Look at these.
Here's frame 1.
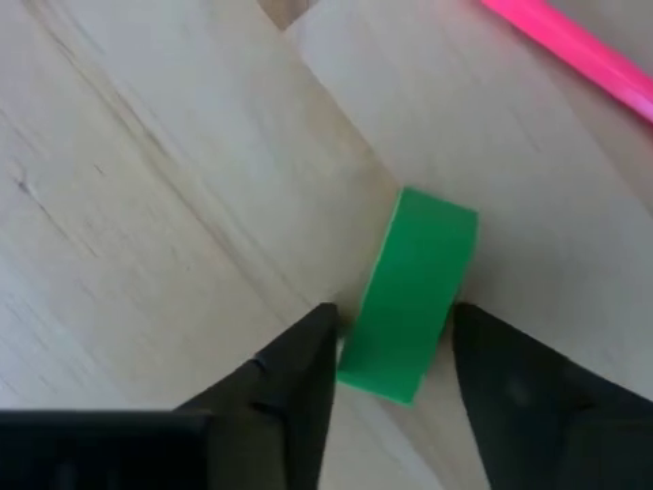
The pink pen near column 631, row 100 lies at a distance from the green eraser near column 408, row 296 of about 5.8 centimeters.
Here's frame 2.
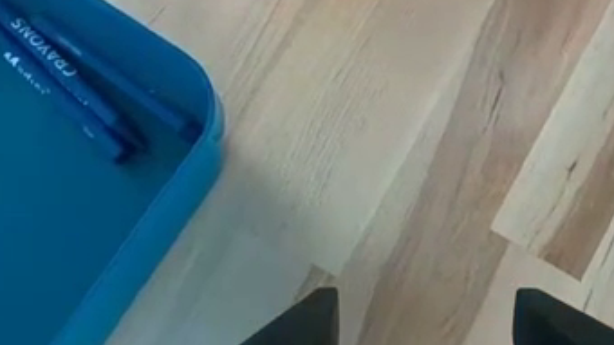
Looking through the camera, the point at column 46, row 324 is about 24.0 centimeters away.
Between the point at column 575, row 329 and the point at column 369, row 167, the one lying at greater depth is the point at column 369, row 167.
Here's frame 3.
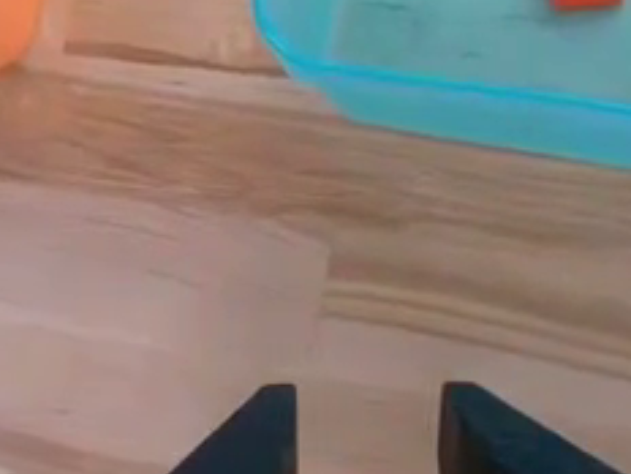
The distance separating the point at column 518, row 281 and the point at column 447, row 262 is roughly 2.1 centimeters.
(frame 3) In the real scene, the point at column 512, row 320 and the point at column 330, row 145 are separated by 7.5 centimeters, point to point.
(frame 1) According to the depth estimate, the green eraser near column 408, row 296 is 8.4 centimeters from the camera.
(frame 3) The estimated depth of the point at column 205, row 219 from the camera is 27.3 centimeters.
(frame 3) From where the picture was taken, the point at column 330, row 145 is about 27.2 centimeters away.
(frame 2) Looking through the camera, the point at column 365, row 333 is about 23.2 centimeters away.
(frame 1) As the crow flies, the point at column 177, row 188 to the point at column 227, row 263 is 1.9 centimeters.
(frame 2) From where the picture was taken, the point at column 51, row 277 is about 24.2 centimeters away.
